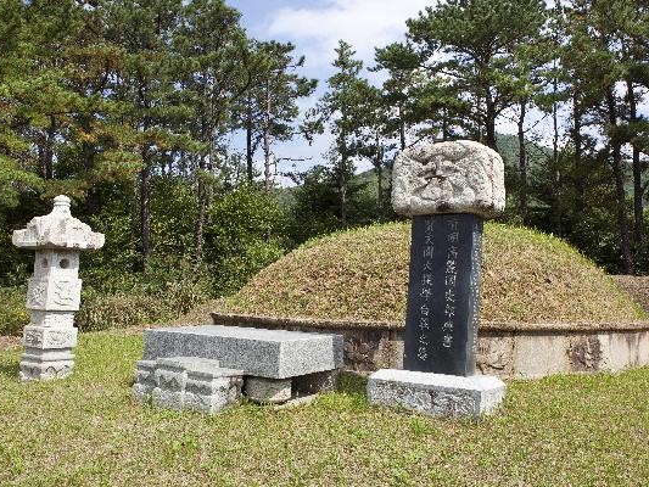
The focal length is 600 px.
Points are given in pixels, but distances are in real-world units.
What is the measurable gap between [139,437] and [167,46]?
69.0 ft

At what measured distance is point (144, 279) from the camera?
21.4 meters

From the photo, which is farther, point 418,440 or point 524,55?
point 524,55

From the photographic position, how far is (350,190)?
3149 cm

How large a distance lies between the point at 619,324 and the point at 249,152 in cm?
2692

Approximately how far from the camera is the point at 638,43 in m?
22.7

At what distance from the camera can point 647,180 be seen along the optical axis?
2546 cm

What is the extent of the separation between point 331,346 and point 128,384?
2706 mm

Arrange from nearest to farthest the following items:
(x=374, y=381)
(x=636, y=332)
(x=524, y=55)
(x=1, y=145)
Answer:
1. (x=374, y=381)
2. (x=636, y=332)
3. (x=1, y=145)
4. (x=524, y=55)

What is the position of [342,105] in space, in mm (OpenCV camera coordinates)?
(953, -7123, 31055)

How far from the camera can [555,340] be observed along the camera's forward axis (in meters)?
8.66

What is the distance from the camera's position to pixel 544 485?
13.6 feet

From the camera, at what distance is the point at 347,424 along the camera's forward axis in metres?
5.77

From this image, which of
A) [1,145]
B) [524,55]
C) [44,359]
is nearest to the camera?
[44,359]

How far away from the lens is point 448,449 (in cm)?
495

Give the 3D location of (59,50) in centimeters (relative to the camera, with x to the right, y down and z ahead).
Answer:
(-913, -665, 2128)

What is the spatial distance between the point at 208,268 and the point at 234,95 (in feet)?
27.3

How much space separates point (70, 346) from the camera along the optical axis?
8.35 meters

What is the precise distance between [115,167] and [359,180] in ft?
52.4

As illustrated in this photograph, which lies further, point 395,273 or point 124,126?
point 124,126

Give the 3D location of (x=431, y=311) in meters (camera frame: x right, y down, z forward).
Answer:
(1.15, 0.72, 6.41)

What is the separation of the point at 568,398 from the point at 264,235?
21.5 m
